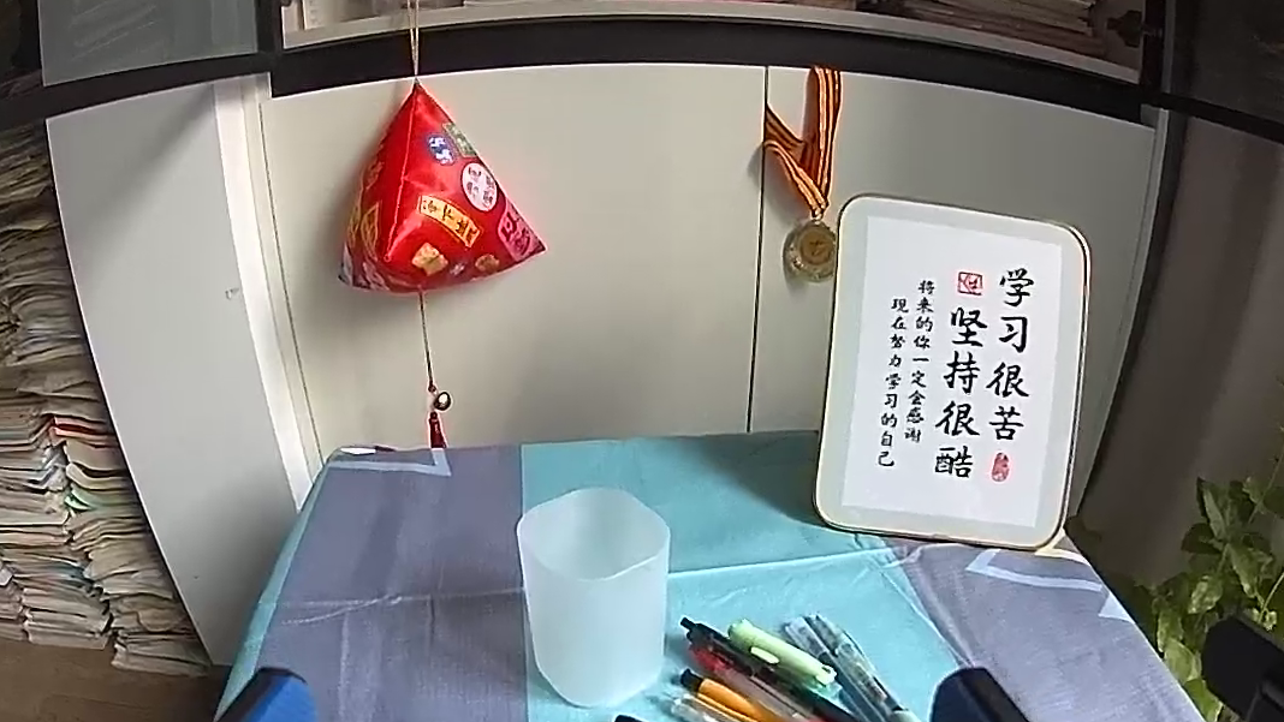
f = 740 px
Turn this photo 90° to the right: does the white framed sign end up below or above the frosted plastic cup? below
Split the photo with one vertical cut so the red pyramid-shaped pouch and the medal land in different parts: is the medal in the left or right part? right
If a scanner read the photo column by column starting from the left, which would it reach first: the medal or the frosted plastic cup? the frosted plastic cup
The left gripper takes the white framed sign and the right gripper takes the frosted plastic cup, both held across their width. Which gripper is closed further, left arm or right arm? right arm
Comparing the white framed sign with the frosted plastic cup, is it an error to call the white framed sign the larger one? no
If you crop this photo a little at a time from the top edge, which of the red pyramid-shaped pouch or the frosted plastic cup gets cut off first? the red pyramid-shaped pouch
